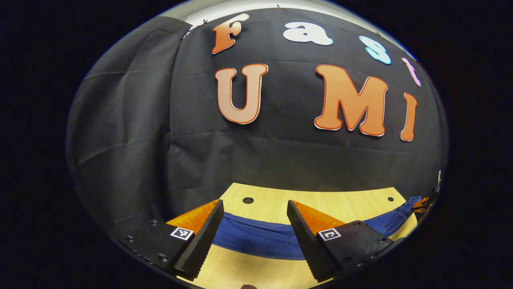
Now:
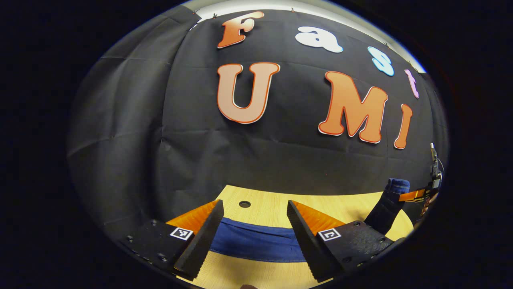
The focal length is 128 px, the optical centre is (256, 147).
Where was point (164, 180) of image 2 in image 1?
[175, 179]
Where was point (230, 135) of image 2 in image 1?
[232, 135]
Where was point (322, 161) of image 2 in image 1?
[323, 157]
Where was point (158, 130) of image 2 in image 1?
[167, 134]
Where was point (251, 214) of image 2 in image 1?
[253, 210]
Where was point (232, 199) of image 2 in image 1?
[237, 195]
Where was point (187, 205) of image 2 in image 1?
[197, 202]
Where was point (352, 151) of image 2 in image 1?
[354, 145]
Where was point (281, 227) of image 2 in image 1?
[283, 224]
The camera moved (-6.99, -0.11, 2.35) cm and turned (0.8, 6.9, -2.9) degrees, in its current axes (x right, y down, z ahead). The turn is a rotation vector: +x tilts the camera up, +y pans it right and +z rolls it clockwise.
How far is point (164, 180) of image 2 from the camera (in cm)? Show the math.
Same point in image 1: (175, 179)
Lens distortion: too large to triangulate
Depth ≈ 57.0 cm
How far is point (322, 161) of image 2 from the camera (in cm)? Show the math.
Same point in image 1: (323, 157)
Lens distortion: too large to triangulate
Depth ≈ 54.1 cm
